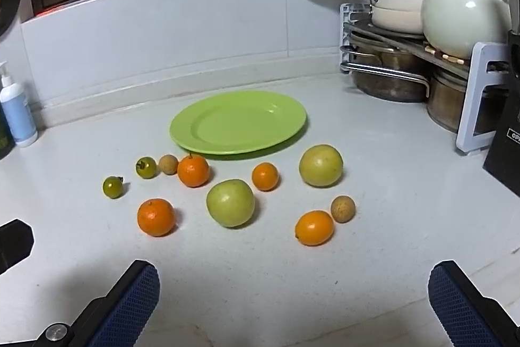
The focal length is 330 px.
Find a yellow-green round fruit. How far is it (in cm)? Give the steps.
Position in the image: (320, 167)
Endpoints: (299, 165), (343, 165)
Apparent size = 343 − 299 = 44 px
Actual size ≈ 5.1 cm
Distance from the camera = focal length × actual size ÷ apparent size = 330 × 5.1 ÷ 44 = 38.2 cm
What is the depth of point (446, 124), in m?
0.51
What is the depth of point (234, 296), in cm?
26.7
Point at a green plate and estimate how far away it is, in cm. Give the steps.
Position in the image: (247, 121)
Endpoints: (170, 132), (305, 112)
Apparent size = √((305 − 170)² + (132 − 112)²) = 136 px
Actual size ≈ 22.0 cm
Distance from the camera = focal length × actual size ÷ apparent size = 330 × 22.0 ÷ 136 = 53.4 cm
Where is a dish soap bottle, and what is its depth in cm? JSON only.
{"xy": [17, 102], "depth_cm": 47.4}
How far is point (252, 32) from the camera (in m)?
0.66
